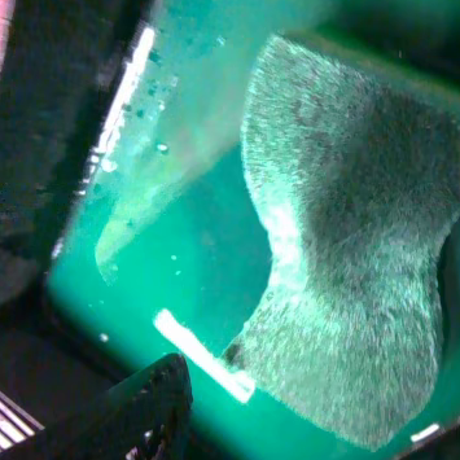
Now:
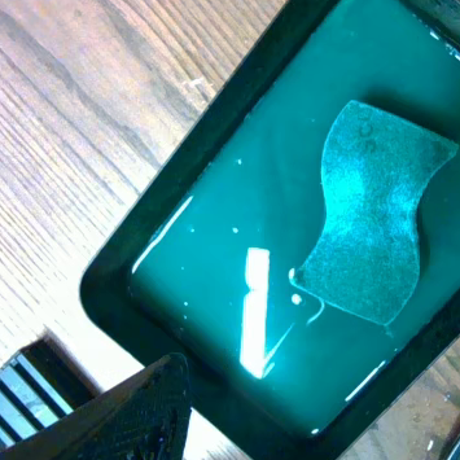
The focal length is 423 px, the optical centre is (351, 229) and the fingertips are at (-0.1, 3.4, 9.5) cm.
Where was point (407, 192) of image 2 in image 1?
[412, 236]
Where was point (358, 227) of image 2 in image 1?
[314, 299]
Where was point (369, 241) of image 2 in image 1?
[336, 326]
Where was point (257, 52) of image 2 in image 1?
out of view
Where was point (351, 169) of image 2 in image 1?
[290, 191]
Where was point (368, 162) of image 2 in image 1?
[318, 183]
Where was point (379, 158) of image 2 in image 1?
[339, 176]
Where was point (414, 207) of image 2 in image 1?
[430, 259]
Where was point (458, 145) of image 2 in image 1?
out of view
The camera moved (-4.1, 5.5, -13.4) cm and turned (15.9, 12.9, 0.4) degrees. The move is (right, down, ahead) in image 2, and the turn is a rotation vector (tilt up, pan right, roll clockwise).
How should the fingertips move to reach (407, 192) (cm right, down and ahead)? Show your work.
In image 1: (412, 236)
Lens distortion: small
With the camera's turn undone = (412, 236) rotated by (-15.9, -12.9, -0.4) degrees = (317, 357)
Parallax in y = 357 - 192 = 165 px
Pixels from centre = 357 - 229 = 128 px
Depth = (focal length * move down - pixels from centre * move ahead) / parallax = (423 * 5.5 - 128 * (-13.4)) / 165 = (2326.5 - (-1715.2)) / 165 = 4041.7 / 165 = 24.5 cm
Right of the camera = (x - centre x) * depth / focal length = (407 - 351) * 24.5 / 423 = 3.2 cm
Down from the camera = (y - centre y) * depth / focal length = (192 - 229) * 24.5 / 423 = -2.1 cm
Offset = (right, down, depth) - fingertips = (3.2, -2.1, 24.5) - (-0.1, 3.4, 9.5) = (3.3, -5.5, 15.0) cm
If I closed now, would that point be between the fingertips? no
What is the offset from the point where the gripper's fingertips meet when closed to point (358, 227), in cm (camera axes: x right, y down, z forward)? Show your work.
In image 1: (314, 299)
Lens distortion: small
With the camera's turn undone = (314, 299) rotated by (-15.9, -12.9, -0.4) degrees = (206, 437)
Parallax in y = 437 - 227 = 210 px
Pixels from centre = 437 - 229 = 208 px
Depth = (focal length * move down - pixels from centre * move ahead) / parallax = (423 * 5.5 - 208 * (-13.4)) / 210 = (2326.5 - (-2787.2)) / 210 = 5113.7 / 210 = 24.4 cm
Right of the camera = (x - centre x) * depth / focal length = (358 - 351) * 24.4 / 423 = 0.4 cm
Down from the camera = (y - centre y) * depth / focal length = (227 - 229) * 24.4 / 423 = -0.1 cm
Offset = (right, down, depth) - fingertips = (0.4, -0.1, 24.4) - (-0.1, 3.4, 9.5) = (0.5, -3.5, 14.9) cm
If I closed now, would that point be between the fingertips? no
